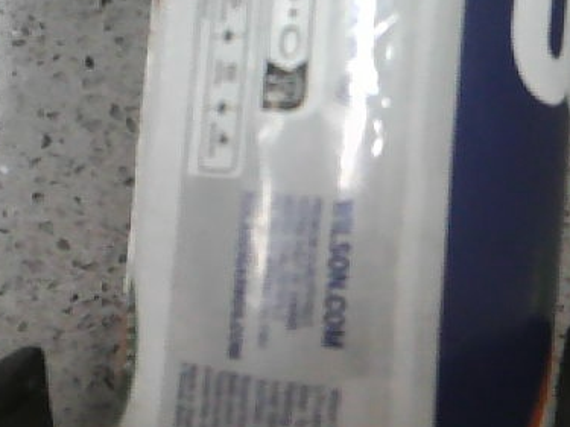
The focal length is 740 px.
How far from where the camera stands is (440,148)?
84 millimetres

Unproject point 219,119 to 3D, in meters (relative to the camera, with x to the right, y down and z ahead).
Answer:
(-0.008, -0.011, 0.087)

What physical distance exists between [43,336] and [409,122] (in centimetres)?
9.5

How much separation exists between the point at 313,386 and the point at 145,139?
0.039 meters

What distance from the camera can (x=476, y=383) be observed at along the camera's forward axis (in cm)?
8.7

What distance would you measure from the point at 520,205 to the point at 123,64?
8.9cm

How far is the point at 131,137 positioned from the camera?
0.489 ft

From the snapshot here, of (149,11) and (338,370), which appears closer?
(338,370)

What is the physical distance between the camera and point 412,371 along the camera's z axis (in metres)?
0.084

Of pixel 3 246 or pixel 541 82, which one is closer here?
pixel 541 82

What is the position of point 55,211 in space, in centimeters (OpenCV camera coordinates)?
(-4.5, 0.0, 14.7)

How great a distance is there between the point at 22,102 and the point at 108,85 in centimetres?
1.6

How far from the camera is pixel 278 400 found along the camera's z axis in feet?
0.277

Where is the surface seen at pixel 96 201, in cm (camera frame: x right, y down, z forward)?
(-3.7, -0.2, 14.8)

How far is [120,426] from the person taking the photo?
0.318 feet

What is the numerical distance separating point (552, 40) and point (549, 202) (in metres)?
0.020

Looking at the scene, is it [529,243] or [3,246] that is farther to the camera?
[3,246]

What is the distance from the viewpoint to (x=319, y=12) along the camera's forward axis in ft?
0.271

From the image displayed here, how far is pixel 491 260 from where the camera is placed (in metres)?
0.087

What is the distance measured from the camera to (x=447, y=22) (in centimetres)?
8.3
